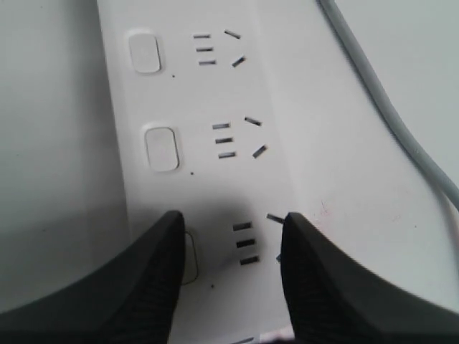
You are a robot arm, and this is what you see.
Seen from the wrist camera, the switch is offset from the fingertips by 1.6 cm to the left.
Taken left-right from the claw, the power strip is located 0.6 cm to the left.
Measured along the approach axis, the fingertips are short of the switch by 0.8 cm.
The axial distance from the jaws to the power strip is 2.7 cm.
